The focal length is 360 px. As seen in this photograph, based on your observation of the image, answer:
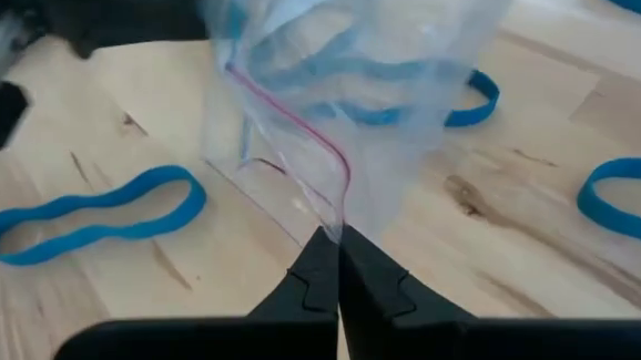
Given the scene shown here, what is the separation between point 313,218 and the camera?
0.695ft

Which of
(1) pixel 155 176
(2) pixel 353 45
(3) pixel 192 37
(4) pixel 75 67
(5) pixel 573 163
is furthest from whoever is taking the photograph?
(4) pixel 75 67

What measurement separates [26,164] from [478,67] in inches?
13.94

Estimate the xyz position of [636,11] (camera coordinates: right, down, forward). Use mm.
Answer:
(213, -114, 249)

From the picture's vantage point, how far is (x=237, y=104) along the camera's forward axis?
0.890 ft

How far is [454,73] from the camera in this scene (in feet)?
0.818

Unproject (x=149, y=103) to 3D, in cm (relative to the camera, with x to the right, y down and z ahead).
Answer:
(-14.1, -6.3, 29.1)

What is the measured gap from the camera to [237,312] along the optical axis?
191 mm

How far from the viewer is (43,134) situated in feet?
0.971

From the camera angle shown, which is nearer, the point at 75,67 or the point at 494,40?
the point at 494,40

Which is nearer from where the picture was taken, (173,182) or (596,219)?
(596,219)

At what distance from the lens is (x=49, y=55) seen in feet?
1.174

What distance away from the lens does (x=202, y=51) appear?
31.4cm

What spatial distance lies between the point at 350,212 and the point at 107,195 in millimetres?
166

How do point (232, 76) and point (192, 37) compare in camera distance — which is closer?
point (192, 37)

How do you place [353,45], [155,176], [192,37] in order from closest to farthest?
[192,37], [155,176], [353,45]

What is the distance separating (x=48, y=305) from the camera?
212mm

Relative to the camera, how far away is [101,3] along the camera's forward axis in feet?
0.509

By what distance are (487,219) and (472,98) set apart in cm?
8.7

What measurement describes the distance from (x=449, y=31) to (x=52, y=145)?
1.077 feet

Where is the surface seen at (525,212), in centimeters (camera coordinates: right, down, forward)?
(10.8, 1.7, 19.2)

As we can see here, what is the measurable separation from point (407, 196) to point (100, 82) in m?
0.291

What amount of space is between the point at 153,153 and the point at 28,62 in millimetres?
228
